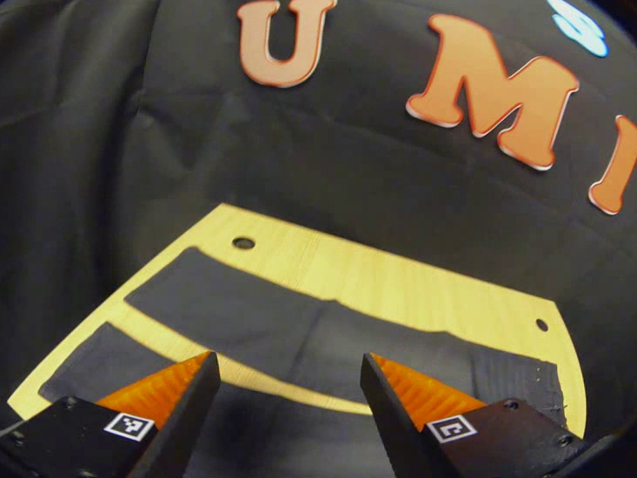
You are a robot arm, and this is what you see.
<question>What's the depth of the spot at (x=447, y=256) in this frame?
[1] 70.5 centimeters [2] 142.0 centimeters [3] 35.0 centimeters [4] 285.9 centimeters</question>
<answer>1</answer>
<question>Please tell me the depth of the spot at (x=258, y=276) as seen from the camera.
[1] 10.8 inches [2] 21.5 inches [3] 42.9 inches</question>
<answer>2</answer>
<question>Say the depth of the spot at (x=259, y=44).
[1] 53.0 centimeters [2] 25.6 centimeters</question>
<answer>1</answer>
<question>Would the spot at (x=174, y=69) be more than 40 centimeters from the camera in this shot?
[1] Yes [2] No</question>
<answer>1</answer>
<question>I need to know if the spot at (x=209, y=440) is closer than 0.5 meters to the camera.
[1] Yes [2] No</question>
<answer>1</answer>
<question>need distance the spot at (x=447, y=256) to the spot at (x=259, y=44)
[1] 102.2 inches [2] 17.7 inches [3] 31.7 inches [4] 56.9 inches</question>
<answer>3</answer>
